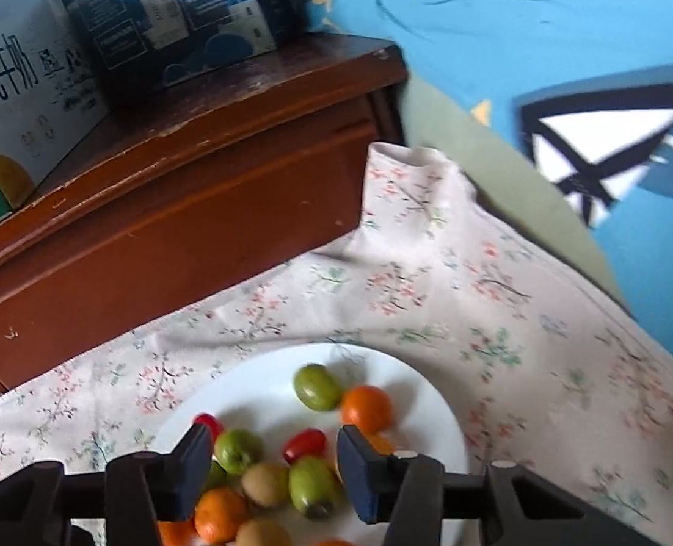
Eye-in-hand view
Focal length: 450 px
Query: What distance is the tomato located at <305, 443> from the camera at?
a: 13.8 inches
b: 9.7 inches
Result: b
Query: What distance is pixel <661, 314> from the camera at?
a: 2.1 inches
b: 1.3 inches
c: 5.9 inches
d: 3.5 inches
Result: c
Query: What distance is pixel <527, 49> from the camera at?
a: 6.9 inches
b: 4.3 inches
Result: a
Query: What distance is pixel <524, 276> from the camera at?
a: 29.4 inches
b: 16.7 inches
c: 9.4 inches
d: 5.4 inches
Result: c
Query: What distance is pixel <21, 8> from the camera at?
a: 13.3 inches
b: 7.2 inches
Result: a
